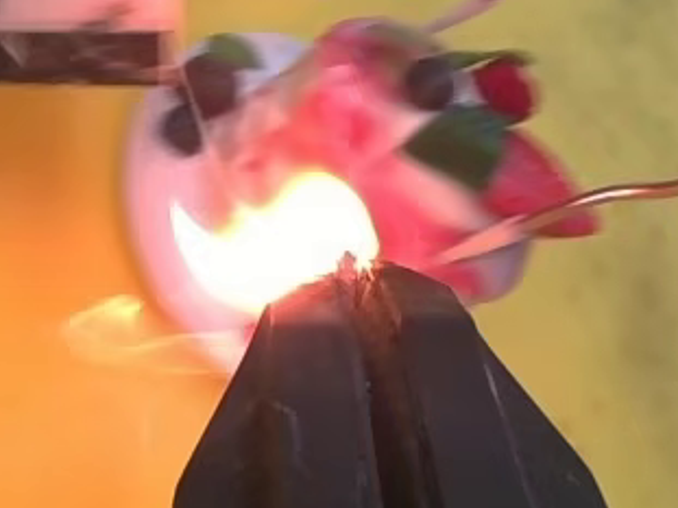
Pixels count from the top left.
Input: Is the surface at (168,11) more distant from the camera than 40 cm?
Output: No.
